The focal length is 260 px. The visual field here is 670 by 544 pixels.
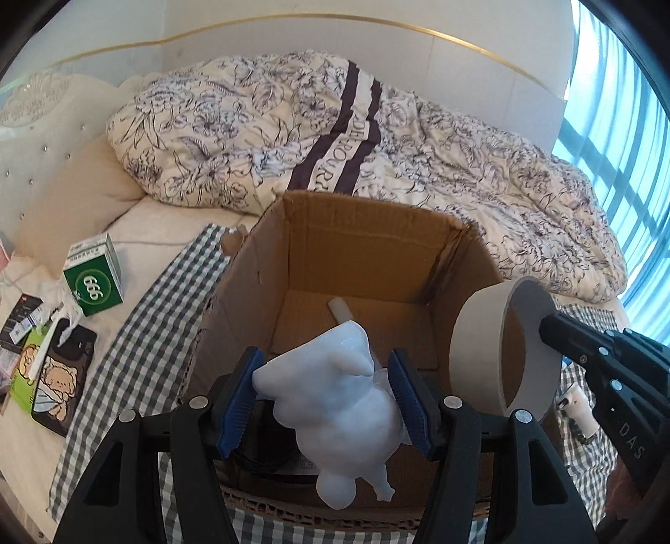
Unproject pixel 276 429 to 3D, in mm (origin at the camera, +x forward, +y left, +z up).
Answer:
(204, 43, -128)

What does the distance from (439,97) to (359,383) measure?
3.789 feet

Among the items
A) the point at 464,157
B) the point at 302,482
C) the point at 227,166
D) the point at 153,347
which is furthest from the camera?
the point at 464,157

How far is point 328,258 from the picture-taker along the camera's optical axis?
0.990ft

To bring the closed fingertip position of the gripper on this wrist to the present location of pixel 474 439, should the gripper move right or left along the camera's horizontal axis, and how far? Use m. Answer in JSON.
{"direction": "right", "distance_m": 0.041}

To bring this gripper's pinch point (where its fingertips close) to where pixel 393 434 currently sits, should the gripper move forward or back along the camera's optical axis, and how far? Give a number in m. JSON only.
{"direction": "back", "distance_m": 0.051}

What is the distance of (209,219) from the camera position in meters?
0.445

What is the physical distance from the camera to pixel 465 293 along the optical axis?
0.246 m

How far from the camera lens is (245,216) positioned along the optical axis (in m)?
0.454

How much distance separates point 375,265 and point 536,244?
15.10 inches

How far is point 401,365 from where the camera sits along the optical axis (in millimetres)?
93

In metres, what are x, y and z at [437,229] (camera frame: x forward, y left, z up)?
(0.256, -0.122, 0.062)

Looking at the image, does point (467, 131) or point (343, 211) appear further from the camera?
point (467, 131)

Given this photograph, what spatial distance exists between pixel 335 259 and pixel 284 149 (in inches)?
12.78

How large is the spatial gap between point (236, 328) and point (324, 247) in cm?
15.1

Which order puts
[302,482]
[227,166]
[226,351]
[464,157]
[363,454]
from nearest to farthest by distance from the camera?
[363,454] → [226,351] → [302,482] → [227,166] → [464,157]

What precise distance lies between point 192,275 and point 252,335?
19.3cm

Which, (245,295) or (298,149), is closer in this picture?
(245,295)

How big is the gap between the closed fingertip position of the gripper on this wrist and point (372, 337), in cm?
17.9

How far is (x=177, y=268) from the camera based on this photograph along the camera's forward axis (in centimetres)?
34.6

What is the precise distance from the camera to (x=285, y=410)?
0.244 ft

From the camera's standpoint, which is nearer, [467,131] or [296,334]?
[296,334]

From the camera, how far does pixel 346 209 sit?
0.838ft

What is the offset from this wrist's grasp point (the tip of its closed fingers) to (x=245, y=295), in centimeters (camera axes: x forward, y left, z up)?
(5.8, 5.9, 2.9)

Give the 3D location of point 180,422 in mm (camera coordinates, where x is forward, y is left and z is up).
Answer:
(59, 42, -39)

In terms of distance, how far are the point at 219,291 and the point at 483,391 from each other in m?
0.149

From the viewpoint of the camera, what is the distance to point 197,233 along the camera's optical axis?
41.4cm
